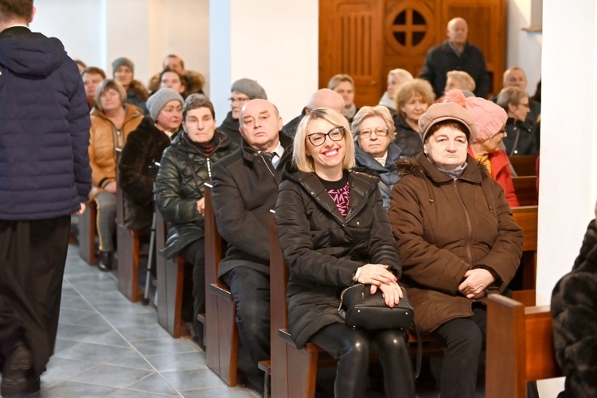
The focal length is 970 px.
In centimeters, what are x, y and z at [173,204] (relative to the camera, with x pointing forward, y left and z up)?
(522, 68, -3)

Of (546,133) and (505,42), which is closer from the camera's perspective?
(546,133)

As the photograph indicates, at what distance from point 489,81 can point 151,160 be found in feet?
19.1

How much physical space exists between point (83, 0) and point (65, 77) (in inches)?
361

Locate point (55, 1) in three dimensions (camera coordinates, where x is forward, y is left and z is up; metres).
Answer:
(12.84, 3.23, 2.63)

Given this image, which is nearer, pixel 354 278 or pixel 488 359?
pixel 488 359

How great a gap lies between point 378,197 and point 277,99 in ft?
12.8

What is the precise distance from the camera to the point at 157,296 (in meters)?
5.71

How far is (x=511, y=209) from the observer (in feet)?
13.6

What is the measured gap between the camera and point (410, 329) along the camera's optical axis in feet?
12.3

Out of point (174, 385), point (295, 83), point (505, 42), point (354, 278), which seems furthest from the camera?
point (505, 42)

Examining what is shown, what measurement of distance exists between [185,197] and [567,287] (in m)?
3.07

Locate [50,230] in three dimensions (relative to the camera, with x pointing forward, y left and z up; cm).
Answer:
(427, 110, -14)

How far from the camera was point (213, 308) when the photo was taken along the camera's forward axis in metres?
4.74

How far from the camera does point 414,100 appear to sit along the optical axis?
20.7 feet

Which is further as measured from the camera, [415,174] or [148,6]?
[148,6]

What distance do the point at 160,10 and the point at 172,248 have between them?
8299 mm

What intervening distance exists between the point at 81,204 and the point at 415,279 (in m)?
1.56

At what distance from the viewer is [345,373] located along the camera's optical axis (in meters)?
3.44

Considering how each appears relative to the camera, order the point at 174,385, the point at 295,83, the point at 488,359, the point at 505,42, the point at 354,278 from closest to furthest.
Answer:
the point at 488,359 → the point at 354,278 → the point at 174,385 → the point at 295,83 → the point at 505,42

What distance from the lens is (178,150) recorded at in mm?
5332

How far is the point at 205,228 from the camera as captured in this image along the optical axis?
475 centimetres

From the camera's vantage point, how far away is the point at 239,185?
446cm
